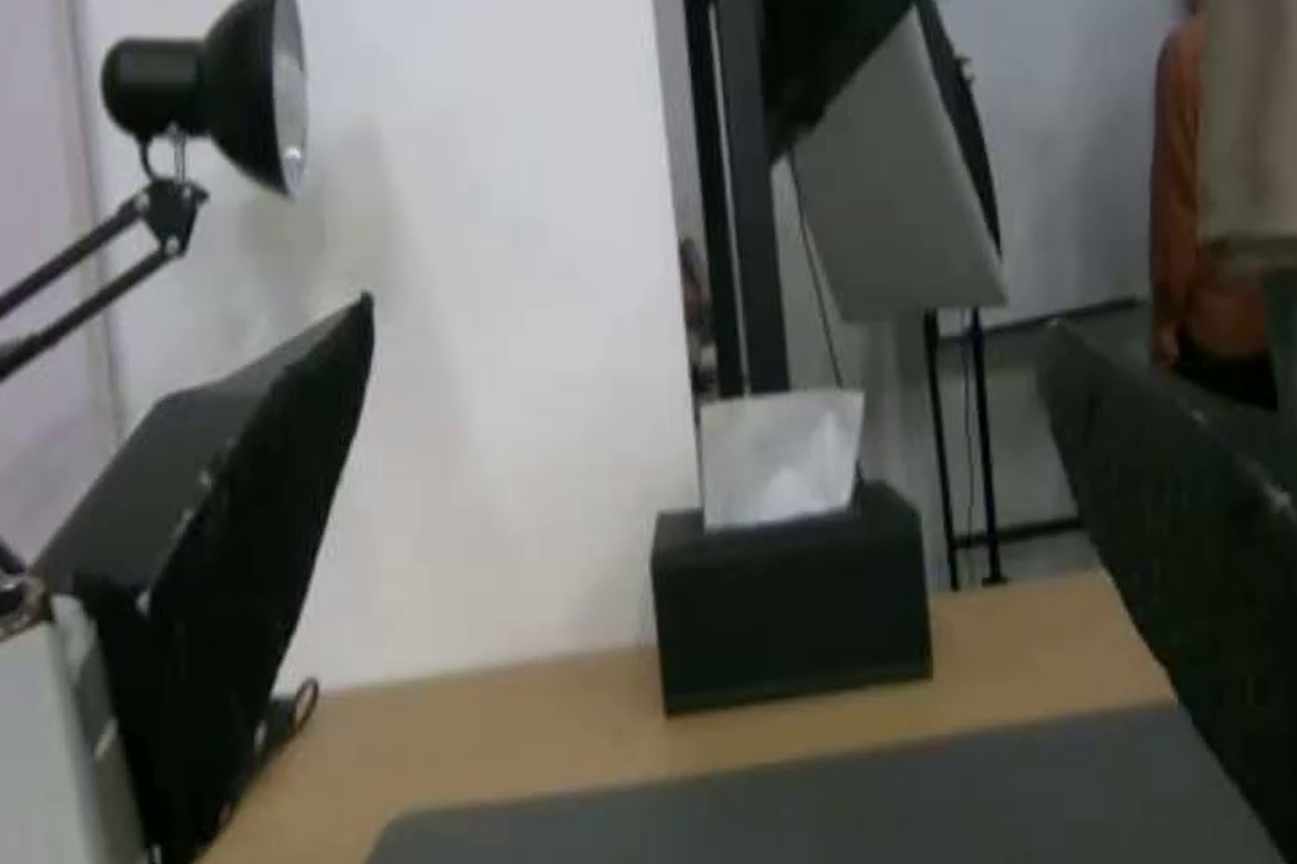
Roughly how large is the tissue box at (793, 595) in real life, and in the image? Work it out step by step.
Actual span ≈ 19.8 cm
Edge pixels: (657, 615), (924, 576)
Span in pixels = √((924 - 657)² + (615 - 576)²) = 270 px
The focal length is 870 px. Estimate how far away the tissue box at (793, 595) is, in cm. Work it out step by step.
Depth = focal length · actual span / span in pixels = 870 · 19.8 / 270 = 63.8 cm
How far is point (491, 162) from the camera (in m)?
0.80
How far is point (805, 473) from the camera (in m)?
0.69
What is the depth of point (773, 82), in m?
0.99
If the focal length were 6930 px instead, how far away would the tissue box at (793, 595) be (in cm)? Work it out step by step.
Depth = focal length · actual span / span in pixels = 6930 · 19.8 / 270 = 508.2 cm
